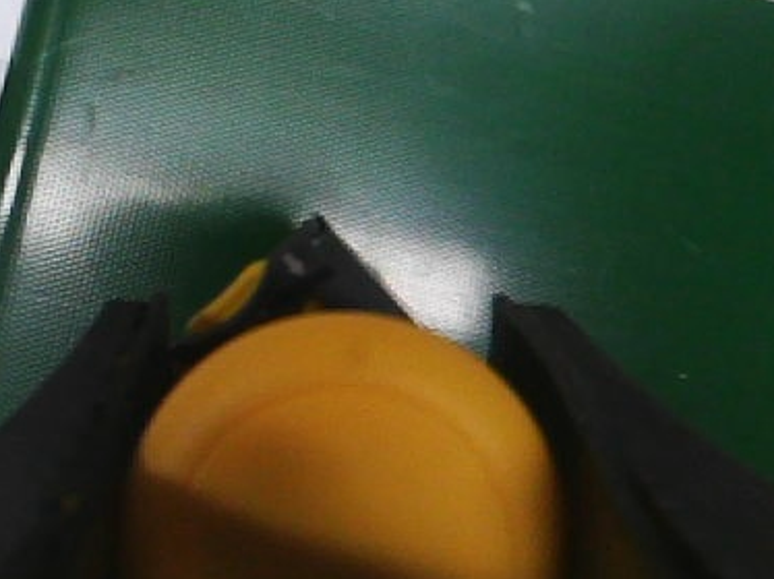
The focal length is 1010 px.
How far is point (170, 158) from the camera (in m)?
0.19
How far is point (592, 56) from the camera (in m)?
0.20
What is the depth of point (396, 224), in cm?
19.1
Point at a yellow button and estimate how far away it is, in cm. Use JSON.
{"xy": [346, 489], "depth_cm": 9.3}
